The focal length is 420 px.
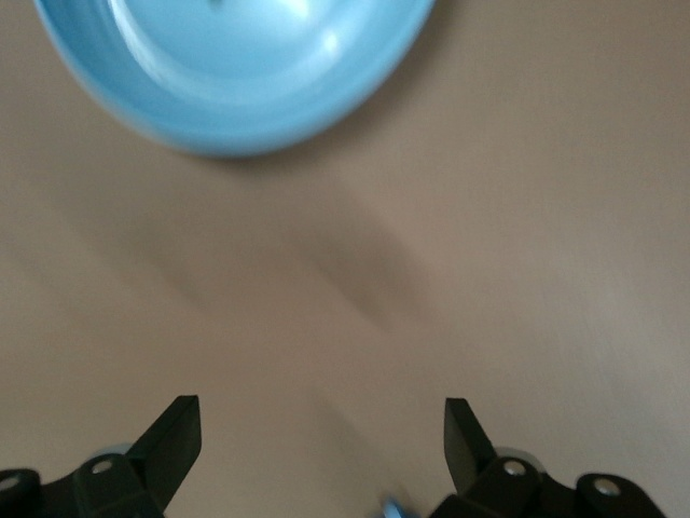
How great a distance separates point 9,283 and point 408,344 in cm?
24.6

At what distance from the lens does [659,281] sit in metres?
0.195

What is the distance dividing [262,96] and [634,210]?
7.14 inches

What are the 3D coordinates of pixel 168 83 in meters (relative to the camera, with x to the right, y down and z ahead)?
(-0.088, -0.088, 0.203)

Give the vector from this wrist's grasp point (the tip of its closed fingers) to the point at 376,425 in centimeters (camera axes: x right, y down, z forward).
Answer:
(2.6, 2.8, 6.8)

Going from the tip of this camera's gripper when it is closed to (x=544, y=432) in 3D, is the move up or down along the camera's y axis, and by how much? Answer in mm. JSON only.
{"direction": "down", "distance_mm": 26}

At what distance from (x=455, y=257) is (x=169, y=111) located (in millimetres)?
156

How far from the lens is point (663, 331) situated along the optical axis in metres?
0.199

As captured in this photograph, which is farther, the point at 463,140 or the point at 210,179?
the point at 210,179

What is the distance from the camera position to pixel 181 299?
0.781ft

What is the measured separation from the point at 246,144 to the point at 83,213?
0.119 metres

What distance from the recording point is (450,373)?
0.723ft

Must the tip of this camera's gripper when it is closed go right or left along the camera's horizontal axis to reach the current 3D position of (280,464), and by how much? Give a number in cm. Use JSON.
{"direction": "left", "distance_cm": 3.0}

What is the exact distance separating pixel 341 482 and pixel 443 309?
4.73 inches

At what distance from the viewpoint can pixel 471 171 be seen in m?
0.200

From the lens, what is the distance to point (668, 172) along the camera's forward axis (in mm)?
186

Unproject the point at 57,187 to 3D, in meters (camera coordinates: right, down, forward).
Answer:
(-0.168, -0.044, 0.239)

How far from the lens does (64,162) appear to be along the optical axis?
23.5 centimetres

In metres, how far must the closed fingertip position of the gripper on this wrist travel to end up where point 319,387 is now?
0.070

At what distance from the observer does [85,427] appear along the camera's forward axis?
265mm

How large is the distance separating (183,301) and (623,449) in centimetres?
24.8

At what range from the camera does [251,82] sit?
0.199 m

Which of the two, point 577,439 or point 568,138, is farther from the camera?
point 577,439

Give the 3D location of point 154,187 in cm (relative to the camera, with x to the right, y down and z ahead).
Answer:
(-10.6, -4.2, 22.8)
